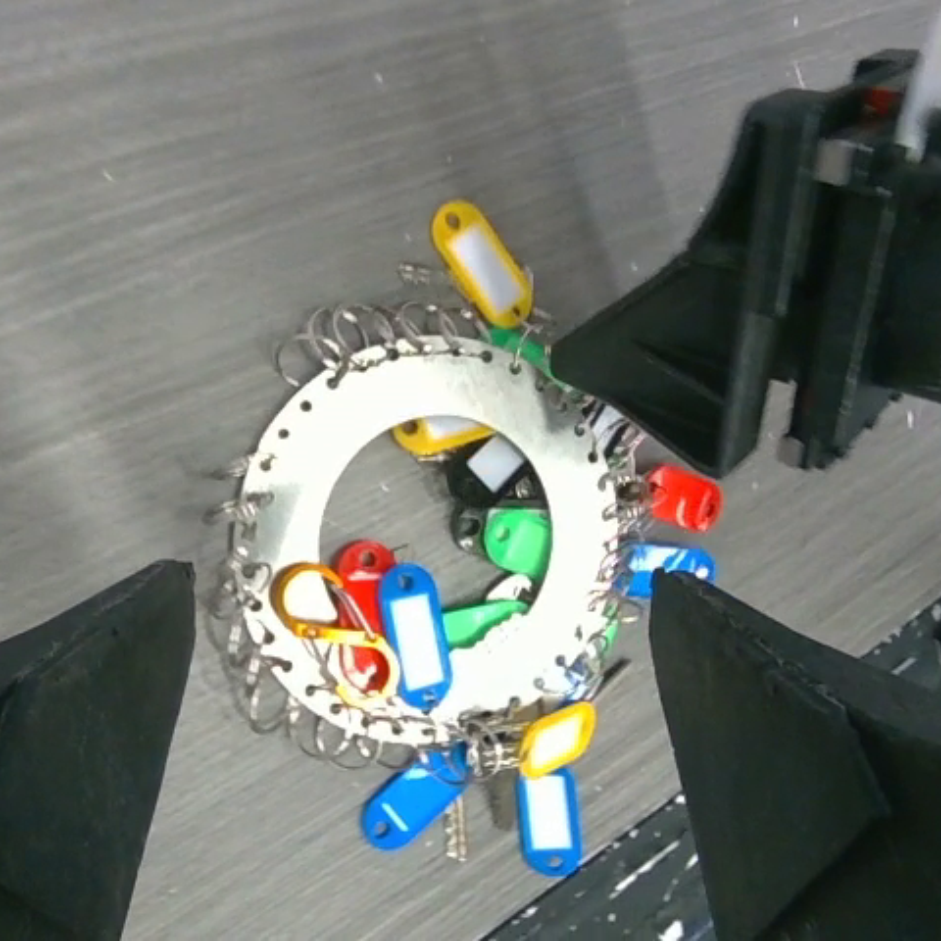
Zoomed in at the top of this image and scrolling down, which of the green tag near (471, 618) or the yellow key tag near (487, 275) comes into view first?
the yellow key tag

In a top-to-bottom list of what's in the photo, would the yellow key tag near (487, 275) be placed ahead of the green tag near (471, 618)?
yes

